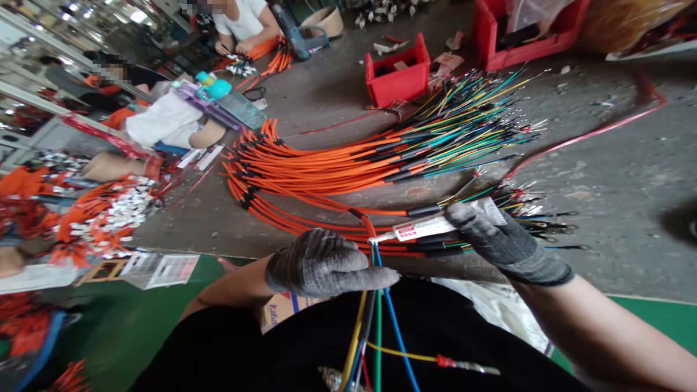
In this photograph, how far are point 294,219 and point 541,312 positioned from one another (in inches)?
18.96

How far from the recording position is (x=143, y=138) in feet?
2.373

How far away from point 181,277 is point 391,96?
2.252m

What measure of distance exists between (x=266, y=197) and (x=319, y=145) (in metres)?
0.280

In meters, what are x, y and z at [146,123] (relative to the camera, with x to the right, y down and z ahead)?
(-0.781, -0.373, 0.668)

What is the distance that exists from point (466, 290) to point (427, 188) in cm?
28.5

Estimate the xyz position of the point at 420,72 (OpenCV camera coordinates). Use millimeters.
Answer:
(181, -417, 480)

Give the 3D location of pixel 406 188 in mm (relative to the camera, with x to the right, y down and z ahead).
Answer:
(138, -23, 438)

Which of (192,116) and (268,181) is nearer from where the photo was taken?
(268,181)

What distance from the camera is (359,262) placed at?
0.152 meters

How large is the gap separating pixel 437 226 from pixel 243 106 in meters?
0.875

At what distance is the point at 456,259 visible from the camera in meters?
0.339

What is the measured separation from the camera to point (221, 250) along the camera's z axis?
0.554 m

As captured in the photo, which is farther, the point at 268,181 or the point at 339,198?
the point at 268,181

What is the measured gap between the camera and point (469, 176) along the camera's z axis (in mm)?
410

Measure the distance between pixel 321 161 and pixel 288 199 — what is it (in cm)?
17.8

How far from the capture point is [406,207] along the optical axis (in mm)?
409

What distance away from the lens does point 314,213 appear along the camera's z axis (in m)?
0.488

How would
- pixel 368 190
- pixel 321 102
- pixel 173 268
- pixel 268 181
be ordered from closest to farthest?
1. pixel 368 190
2. pixel 268 181
3. pixel 321 102
4. pixel 173 268

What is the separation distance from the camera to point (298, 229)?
480 mm

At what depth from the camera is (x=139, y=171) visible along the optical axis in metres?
0.973

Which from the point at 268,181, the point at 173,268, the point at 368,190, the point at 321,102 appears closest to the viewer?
the point at 368,190

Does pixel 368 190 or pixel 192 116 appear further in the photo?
pixel 192 116
